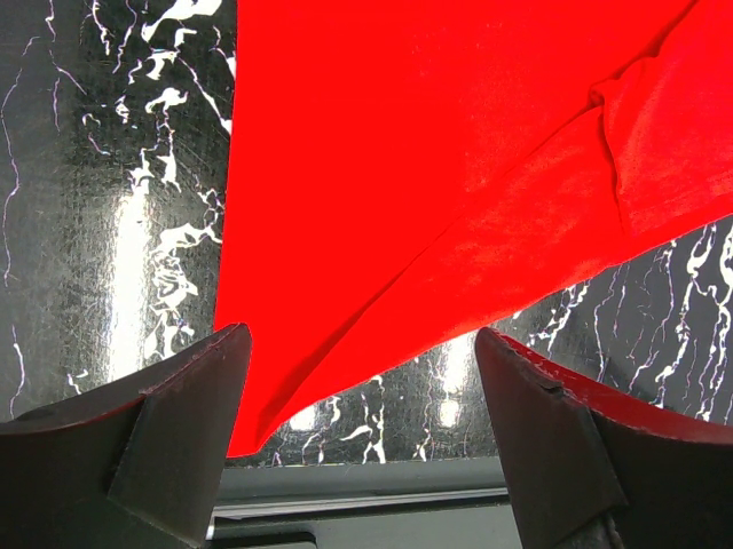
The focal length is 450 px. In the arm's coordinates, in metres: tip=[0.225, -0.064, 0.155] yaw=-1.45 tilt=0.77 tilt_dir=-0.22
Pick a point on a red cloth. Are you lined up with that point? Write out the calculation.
Red cloth: at (431, 177)
Going straight down, the gripper lands at: (294, 275)
Gap right in the image ≈ 0.091 m
Gap up in the image ≈ 0.063 m
Image right, in the arm's axes = (cos(yaw), sin(yaw)) = (cos(-1.45), sin(-1.45)) = (0.121, -0.993)
Image up, in the arm's axes = (-sin(yaw), cos(yaw)) = (0.993, 0.121)
Move = gap right × image right + gap up × image up = 0.091 × (0.121, -0.993) + 0.063 × (0.993, 0.121) = (0.074, -0.083) m
Goal = tip + move = (0.225, -0.064) + (0.074, -0.083) = (0.299, -0.147) m
Distance to move = √(0.074² + (-0.083)²) = 0.111 m
Lined up (within 0.02 m)? 0.111 ≥ 0.02, so no
